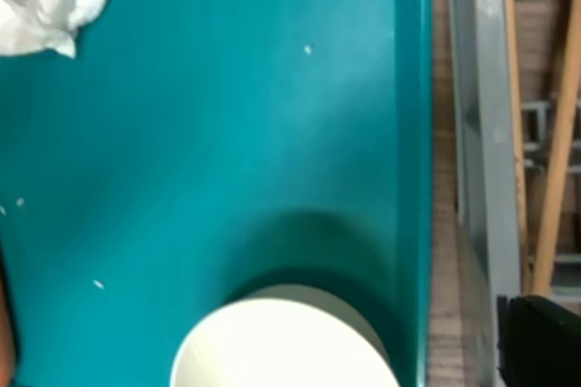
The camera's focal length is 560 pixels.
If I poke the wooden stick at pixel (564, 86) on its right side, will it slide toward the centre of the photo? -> Yes
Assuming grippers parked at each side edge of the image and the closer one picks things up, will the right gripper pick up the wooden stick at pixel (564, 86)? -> Yes
